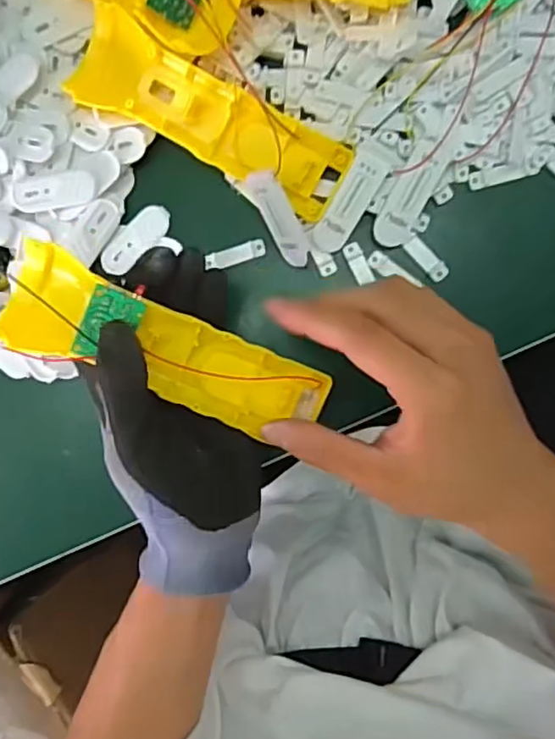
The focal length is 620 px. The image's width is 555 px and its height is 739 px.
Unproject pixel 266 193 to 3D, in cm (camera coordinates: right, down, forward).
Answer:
(-0.7, -9.4, 33.2)

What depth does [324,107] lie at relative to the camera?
350 millimetres

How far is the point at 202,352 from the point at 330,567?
0.719 feet

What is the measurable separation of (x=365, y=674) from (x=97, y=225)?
1.046 ft

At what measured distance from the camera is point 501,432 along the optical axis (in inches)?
11.25

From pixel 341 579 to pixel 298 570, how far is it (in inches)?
1.28

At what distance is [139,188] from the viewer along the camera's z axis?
1.193 ft

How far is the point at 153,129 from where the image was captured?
35.0cm

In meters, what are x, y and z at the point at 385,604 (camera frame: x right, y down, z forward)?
(0.073, 0.161, 0.425)

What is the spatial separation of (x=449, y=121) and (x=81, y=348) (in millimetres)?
227

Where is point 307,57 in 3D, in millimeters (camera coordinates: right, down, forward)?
(16, -172, 348)

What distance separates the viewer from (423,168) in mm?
343

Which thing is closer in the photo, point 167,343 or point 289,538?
point 167,343

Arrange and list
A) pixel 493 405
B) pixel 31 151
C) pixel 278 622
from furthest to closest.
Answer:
pixel 278 622 → pixel 31 151 → pixel 493 405

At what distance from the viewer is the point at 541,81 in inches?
13.43

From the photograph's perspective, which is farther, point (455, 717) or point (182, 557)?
point (455, 717)

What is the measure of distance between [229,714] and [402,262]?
308 mm

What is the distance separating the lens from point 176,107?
13.73 inches

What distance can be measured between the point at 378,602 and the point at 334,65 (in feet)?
1.109

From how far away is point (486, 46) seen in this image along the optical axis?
0.337 meters

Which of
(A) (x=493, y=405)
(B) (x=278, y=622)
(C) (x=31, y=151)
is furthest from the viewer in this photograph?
(B) (x=278, y=622)

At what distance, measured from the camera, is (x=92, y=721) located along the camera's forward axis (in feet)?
1.116

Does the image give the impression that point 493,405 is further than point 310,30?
No
